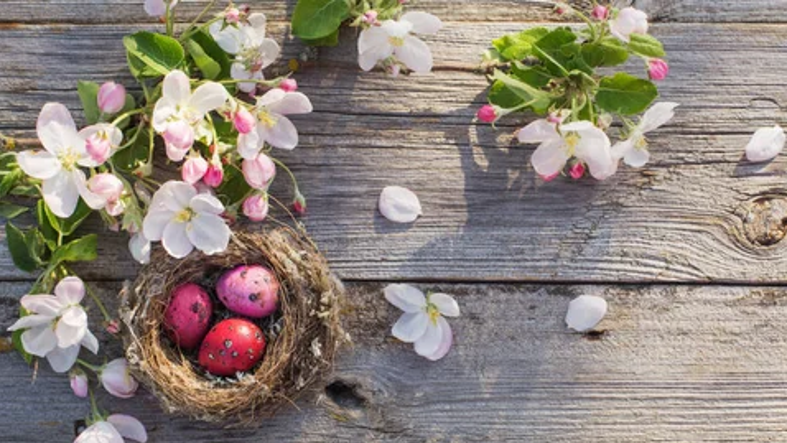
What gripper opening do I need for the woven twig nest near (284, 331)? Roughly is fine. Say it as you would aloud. ten centimetres
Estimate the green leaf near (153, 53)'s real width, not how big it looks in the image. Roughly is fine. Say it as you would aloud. two centimetres
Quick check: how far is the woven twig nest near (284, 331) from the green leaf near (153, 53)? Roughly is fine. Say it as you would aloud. fourteen centimetres
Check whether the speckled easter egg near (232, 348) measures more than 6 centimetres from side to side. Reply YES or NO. NO
